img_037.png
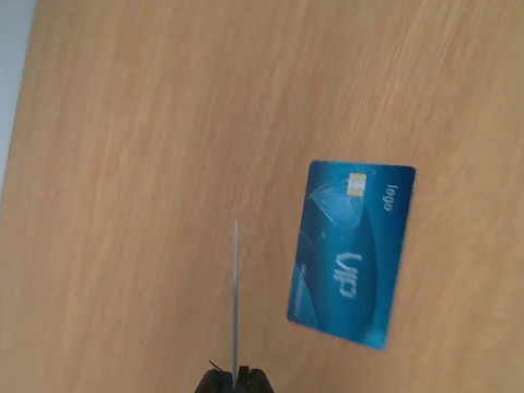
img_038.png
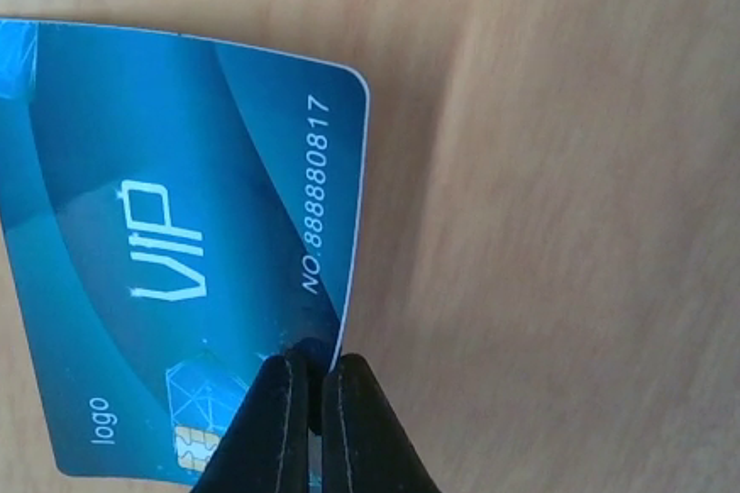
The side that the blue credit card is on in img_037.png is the right.
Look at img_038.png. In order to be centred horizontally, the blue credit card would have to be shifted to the right.
